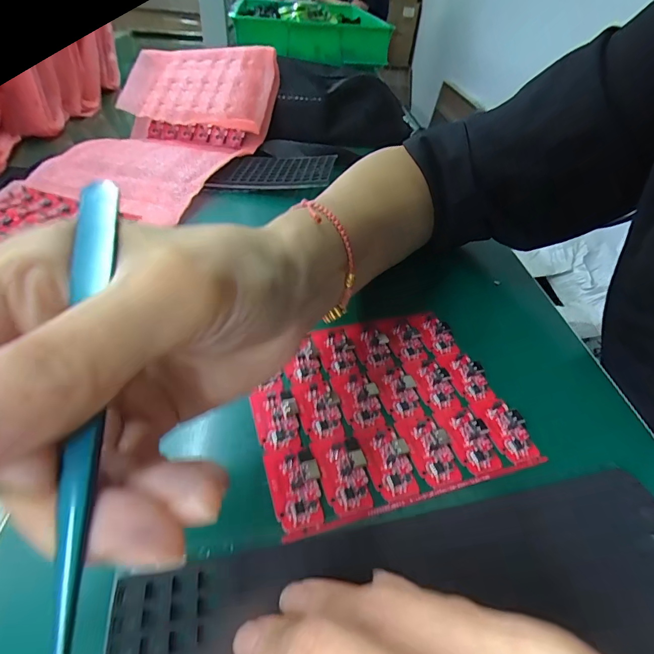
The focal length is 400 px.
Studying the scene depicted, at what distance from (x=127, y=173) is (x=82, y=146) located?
0.08 m

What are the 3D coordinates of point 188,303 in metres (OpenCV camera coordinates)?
(-0.032, -0.005, 0.093)

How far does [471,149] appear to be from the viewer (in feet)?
0.85

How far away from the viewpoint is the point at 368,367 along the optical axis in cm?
23.1

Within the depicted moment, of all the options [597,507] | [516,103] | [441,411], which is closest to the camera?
[597,507]

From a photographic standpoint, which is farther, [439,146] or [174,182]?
[174,182]

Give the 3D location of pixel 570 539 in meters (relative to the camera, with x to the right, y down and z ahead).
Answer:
(0.099, 0.086, 0.161)

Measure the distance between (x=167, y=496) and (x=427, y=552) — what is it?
0.11 metres

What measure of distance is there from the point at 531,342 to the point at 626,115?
0.15 meters

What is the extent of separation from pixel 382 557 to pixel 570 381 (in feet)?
0.70

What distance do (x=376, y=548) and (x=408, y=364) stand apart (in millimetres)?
106

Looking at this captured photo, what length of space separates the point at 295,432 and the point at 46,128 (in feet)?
1.65

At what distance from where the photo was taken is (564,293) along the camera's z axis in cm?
85.9

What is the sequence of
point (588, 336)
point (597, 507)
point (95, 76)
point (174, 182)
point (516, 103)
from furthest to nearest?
point (588, 336) > point (95, 76) > point (174, 182) > point (516, 103) > point (597, 507)

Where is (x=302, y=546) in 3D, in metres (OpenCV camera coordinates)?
(-0.010, 0.087, 0.157)

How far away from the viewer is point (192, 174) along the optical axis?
38.4cm

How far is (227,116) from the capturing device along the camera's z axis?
0.45 m

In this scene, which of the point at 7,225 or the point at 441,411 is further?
the point at 7,225

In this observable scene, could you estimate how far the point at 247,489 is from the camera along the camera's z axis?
0.17 m

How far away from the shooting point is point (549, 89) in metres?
0.23

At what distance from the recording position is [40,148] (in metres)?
0.47

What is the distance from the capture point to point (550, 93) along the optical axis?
22.6cm

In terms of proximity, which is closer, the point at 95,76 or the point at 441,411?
the point at 441,411
